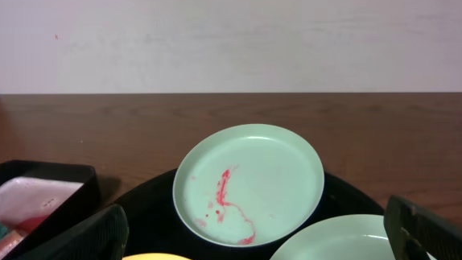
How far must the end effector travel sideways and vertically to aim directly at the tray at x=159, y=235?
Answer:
left by 9.9cm; down by 16.0cm
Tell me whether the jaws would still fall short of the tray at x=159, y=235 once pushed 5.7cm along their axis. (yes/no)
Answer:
yes
